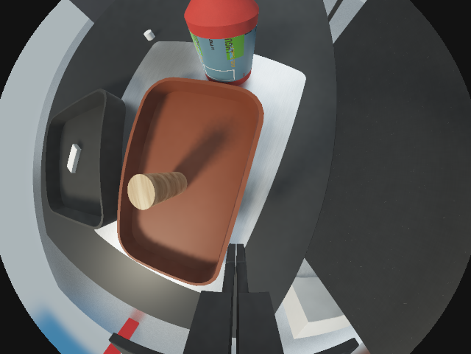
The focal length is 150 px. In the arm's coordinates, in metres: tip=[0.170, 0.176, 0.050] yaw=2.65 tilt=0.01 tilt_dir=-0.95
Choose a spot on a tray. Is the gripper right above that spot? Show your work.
Tray: at (211, 167)
Where the gripper would land: (236, 226)
Offset right in the picture ≈ -0.032 m
Offset up in the picture ≈ 0.077 m
Picture right, in the arm's axes = (cos(yaw), sin(yaw)) = (cos(2.65), sin(2.65)) = (-0.882, 0.472)
Picture up, in the arm's axes = (-sin(yaw), cos(yaw)) = (-0.472, -0.882)
Move = offset right × picture right + offset up × picture up = -0.032 × (-0.882, 0.472) + 0.077 × (-0.472, -0.882) = (-0.008, -0.083) m
New position = tip + move = (0.170, 0.176) + (-0.008, -0.083) = (0.162, 0.093) m
Length of the move = √((-0.008)² + (-0.083)²) = 0.083 m
Lined up (within 0.02 m)? 0.083 ≥ 0.02, so no
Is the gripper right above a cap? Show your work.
Cap: at (149, 35)
Where the gripper would land: (236, 226)
Offset right in the picture ≈ -0.166 m
Offset up in the picture ≈ 0.327 m
Picture right, in the arm's axes = (cos(yaw), sin(yaw)) = (cos(2.65), sin(2.65)) = (-0.882, 0.472)
Picture up, in the arm's axes = (-sin(yaw), cos(yaw)) = (-0.472, -0.882)
Move = offset right × picture right + offset up × picture up = -0.166 × (-0.882, 0.472) + 0.327 × (-0.472, -0.882) = (-0.008, -0.367) m
New position = tip + move = (0.170, 0.176) + (-0.008, -0.367) = (0.162, -0.191) m
Length of the move = √((-0.008)² + (-0.367)²) = 0.367 m
Lined up (within 0.02 m)? 0.367 ≥ 0.02, so no
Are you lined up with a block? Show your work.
Block: at (73, 158)
Where the gripper would land: (236, 226)
Offset right in the picture ≈ -0.318 m
Offset up in the picture ≈ 0.098 m
Picture right, in the arm's axes = (cos(yaw), sin(yaw)) = (cos(2.65), sin(2.65)) = (-0.882, 0.472)
Picture up, in the arm's axes = (-sin(yaw), cos(yaw)) = (-0.472, -0.882)
Move = offset right × picture right + offset up × picture up = -0.318 × (-0.882, 0.472) + 0.098 × (-0.472, -0.882) = (0.234, -0.237) m
New position = tip + move = (0.170, 0.176) + (0.234, -0.237) = (0.404, -0.061) m
Length of the move = √(0.234² + (-0.237)²) = 0.333 m
Lined up (within 0.02 m)? 0.333 ≥ 0.02, so no
